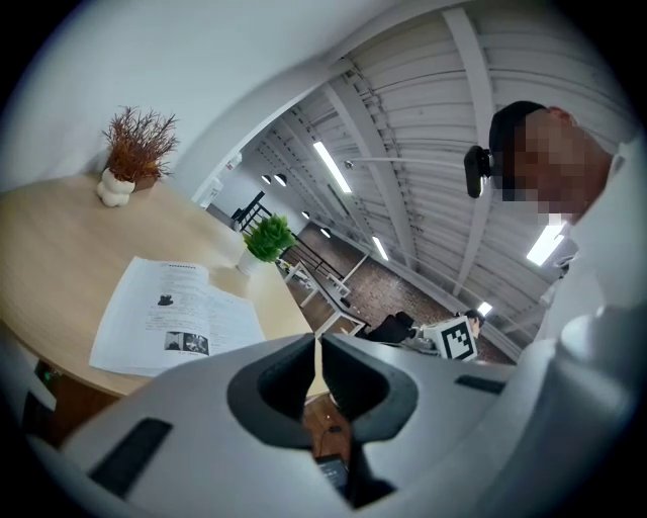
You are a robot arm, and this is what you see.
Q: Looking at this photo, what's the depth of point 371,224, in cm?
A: 448.3 cm.
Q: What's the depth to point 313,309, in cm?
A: 305.5 cm.
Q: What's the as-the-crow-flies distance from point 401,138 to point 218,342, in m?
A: 2.683 m.
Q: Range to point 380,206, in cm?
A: 347.6 cm.
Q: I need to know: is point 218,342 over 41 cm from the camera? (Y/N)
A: N.
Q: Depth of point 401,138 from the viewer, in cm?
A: 167.4 cm.
